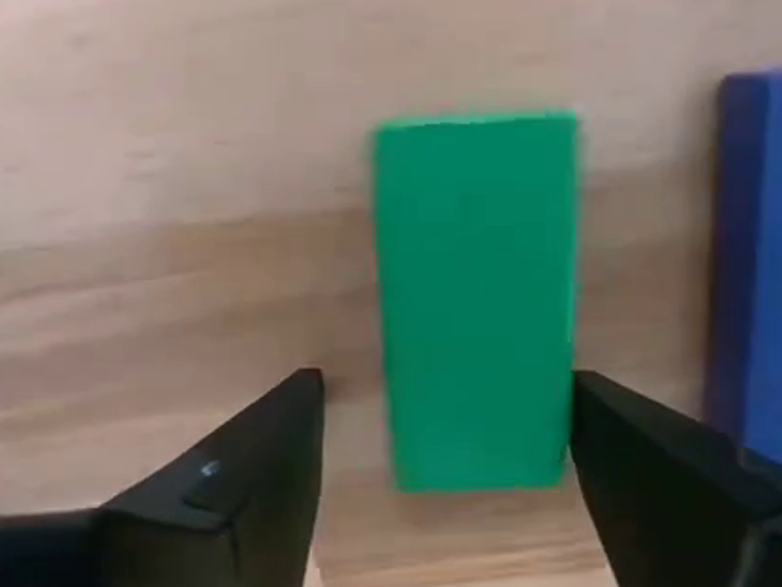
green block (x, y):
[474, 300]
